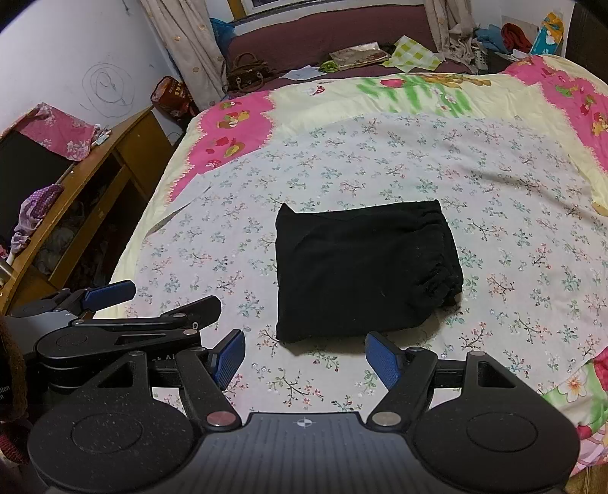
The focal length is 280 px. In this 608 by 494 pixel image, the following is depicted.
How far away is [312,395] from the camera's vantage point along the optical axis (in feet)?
1.184

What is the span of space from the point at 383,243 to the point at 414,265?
0.223ft

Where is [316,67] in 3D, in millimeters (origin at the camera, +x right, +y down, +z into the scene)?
(54, -1425, 1643)

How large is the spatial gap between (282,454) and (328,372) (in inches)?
13.83

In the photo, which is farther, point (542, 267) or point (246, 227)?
point (246, 227)

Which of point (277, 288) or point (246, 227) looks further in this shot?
point (246, 227)

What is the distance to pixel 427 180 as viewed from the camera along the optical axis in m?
0.548

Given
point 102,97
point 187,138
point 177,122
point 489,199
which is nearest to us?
point 489,199

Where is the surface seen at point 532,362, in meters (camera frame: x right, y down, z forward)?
(0.319, 0.137, 0.290)

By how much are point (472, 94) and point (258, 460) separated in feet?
3.446

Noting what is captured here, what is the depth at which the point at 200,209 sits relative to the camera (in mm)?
672

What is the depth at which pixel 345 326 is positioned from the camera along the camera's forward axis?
36.7 cm

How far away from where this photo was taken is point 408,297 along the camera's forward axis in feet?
1.135

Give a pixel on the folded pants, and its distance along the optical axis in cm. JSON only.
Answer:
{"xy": [361, 266], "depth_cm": 40.1}

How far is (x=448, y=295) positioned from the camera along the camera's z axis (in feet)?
1.118

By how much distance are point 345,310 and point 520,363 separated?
0.897 ft

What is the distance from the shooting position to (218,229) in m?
0.605

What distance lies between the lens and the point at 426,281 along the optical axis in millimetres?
336
